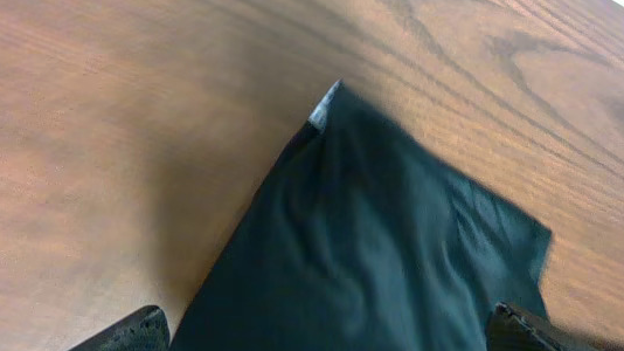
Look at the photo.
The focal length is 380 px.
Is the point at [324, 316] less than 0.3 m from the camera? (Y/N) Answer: Y.
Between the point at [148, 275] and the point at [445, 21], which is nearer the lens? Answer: The point at [148, 275].
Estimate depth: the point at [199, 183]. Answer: 0.190 m.
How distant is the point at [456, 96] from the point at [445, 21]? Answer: 0.054 m.
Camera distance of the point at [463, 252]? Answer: 0.220 m.
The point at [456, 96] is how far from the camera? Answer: 0.244 m.
